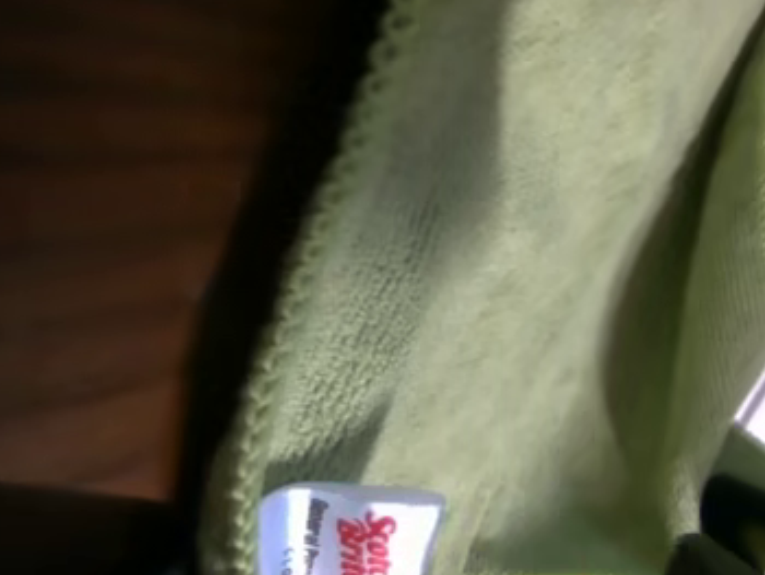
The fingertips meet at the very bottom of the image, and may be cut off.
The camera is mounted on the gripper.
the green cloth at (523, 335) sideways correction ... 22mm right
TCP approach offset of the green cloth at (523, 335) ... 65mm
